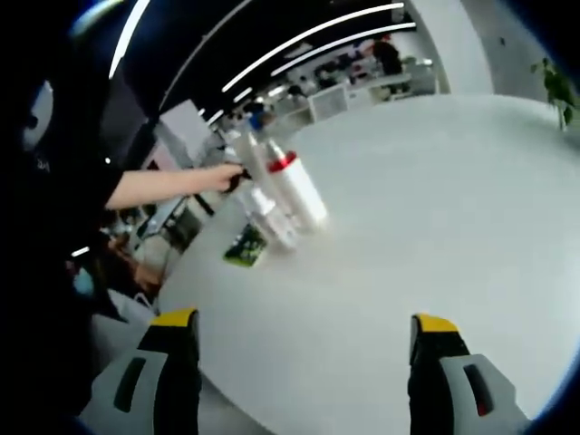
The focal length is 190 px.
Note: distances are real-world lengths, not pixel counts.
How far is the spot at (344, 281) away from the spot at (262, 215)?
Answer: 13.7 centimetres.
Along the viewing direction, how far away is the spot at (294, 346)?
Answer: 18.4 centimetres.
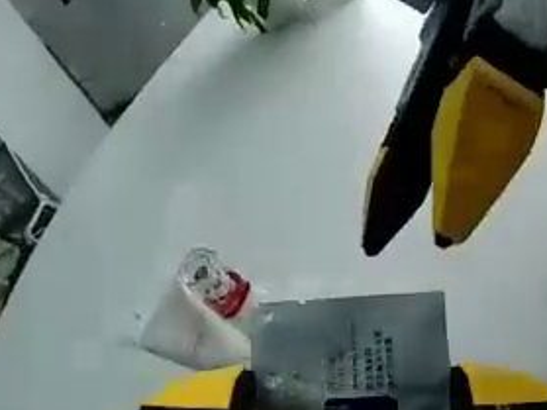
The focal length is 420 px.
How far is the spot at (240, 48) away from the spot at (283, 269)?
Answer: 78.7 centimetres.
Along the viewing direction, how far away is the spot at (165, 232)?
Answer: 69.1 centimetres.
